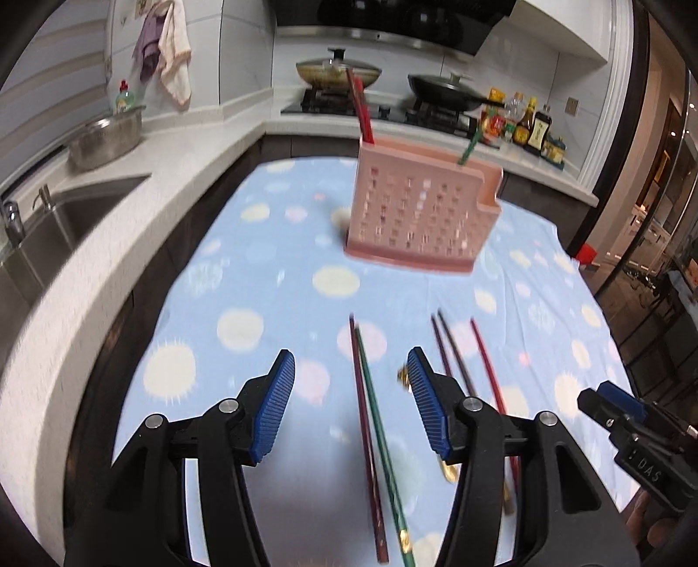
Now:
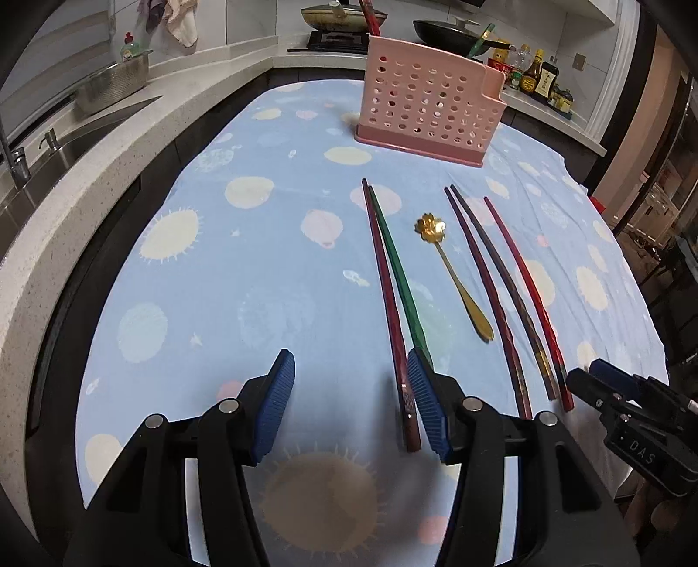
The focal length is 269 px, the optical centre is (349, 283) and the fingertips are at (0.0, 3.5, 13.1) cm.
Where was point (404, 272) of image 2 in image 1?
[383, 429]
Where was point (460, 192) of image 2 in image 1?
[445, 319]
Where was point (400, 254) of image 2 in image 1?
[381, 409]
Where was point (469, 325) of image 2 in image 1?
[437, 468]
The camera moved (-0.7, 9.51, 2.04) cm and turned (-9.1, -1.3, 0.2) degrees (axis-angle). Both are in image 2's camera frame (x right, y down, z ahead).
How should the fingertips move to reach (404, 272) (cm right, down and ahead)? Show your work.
In image 1: (383, 429)
Lens distortion: too large to triangulate
Estimated depth: about 19.7 cm
Right of the camera = (x - centre x) * depth / focal length = (404 - 349) * 19.7 / 269 = 4.0 cm
Down from the camera = (y - centre y) * depth / focal length = (272 - 283) * 19.7 / 269 = -0.8 cm
From the fingertips = (right, down, depth) - fingertips = (4.0, -0.8, 19.7) - (0.0, 3.5, 13.1) = (4.0, -4.3, 6.6) cm
Between the fingers? no
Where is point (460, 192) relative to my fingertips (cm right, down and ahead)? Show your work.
In image 1: (445, 319)
Lens distortion: too large to triangulate
Estimated depth: about 27.0 cm
Right of the camera: about 12.3 cm
Down from the camera: about -10.1 cm
From the fingertips = (right, down, depth) - fingertips = (12.3, -10.1, 27.0) - (0.0, 3.5, 13.1) = (12.3, -13.6, 13.9) cm
Between the fingers? no
